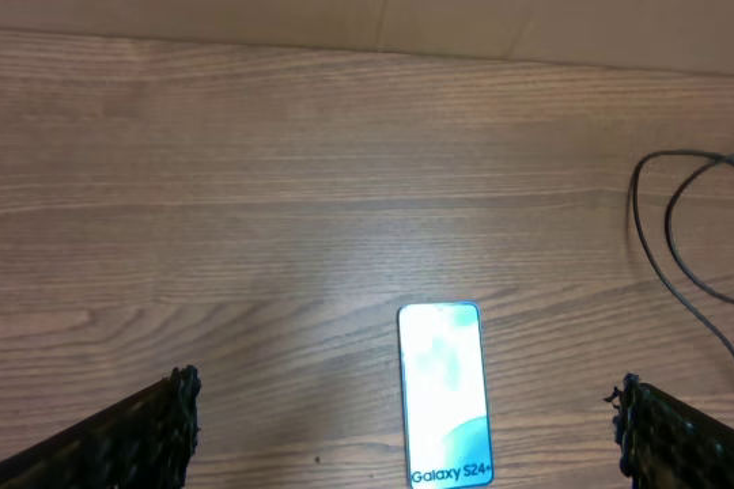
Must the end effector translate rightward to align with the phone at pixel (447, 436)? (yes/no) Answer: Yes.
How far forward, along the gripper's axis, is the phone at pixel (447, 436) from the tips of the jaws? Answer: Around 19.8cm.
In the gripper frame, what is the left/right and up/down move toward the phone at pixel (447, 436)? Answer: Right by 3.1cm and down by 24.3cm.
